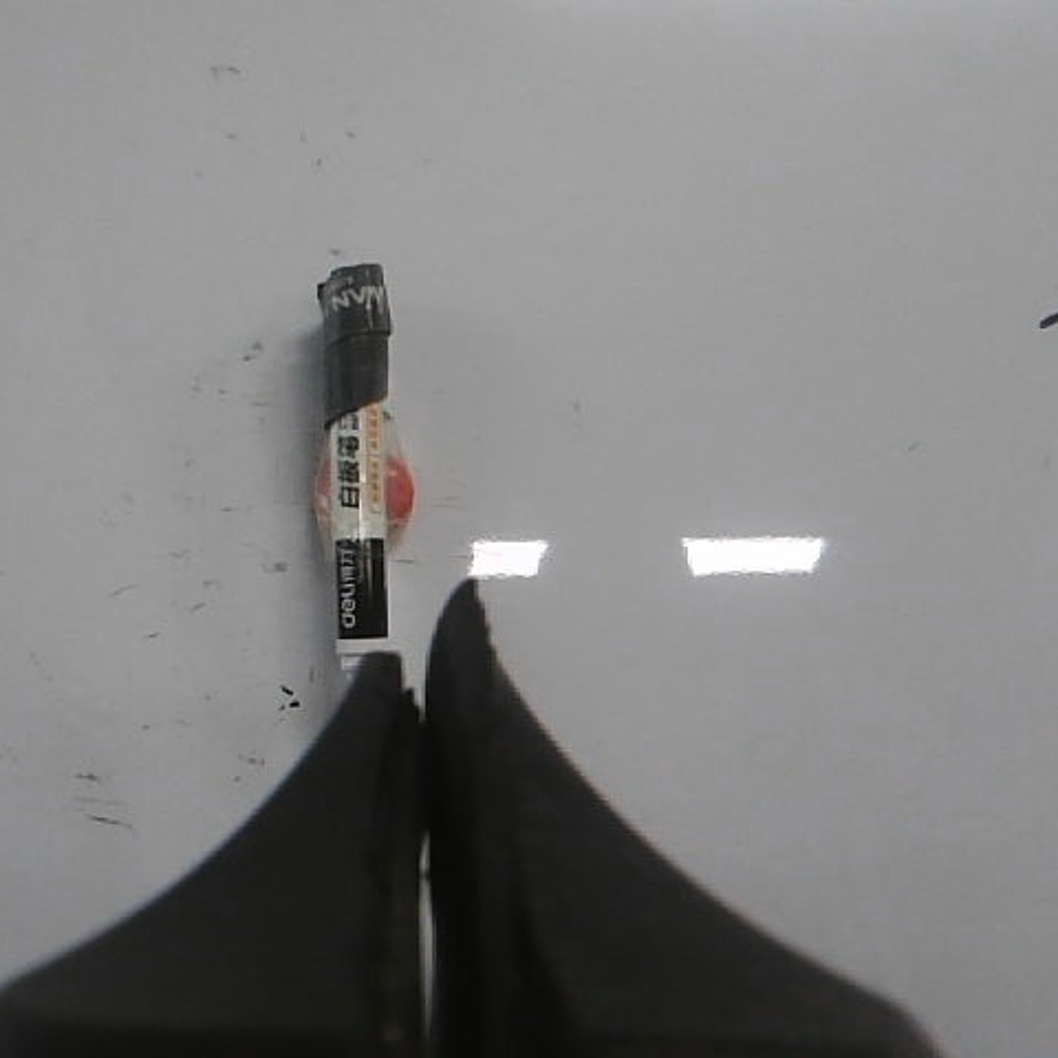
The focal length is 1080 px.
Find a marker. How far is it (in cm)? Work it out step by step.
Position in the image: (366, 483)
Opposite edges: (320, 467), (406, 467)
Span in pixels = 406 - 320 = 86 px
Actual span ≈ 2.5 cm
Distance = focal length · actual span / span in pixels = 1080 · 2.5 / 86 = 31.4 cm
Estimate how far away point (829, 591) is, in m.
0.33
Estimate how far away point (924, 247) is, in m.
0.35
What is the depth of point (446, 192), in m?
0.35
